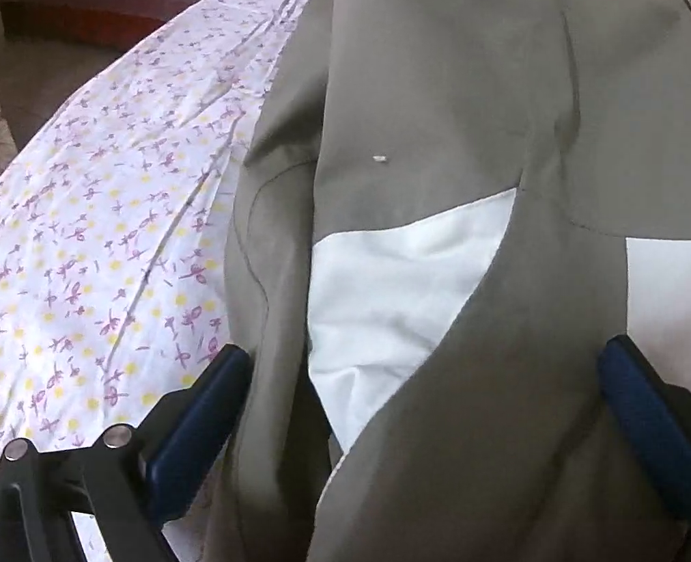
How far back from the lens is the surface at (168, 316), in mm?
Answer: Approx. 127 mm.
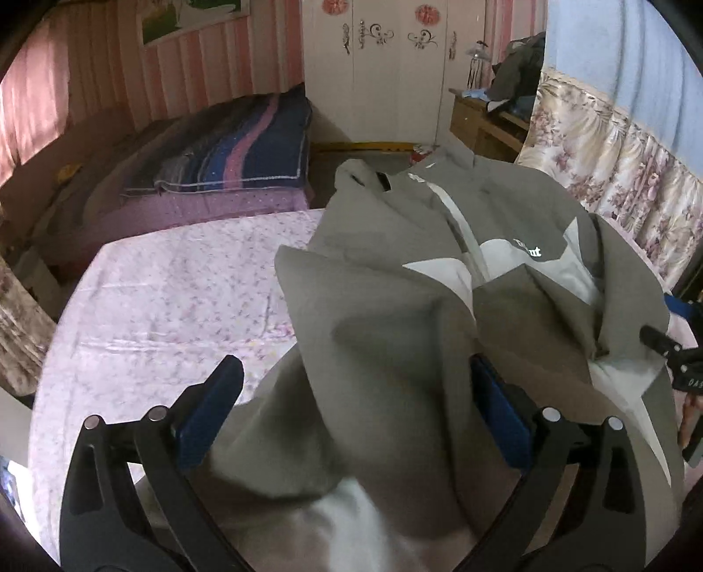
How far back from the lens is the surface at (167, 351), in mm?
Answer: Approx. 197 mm.
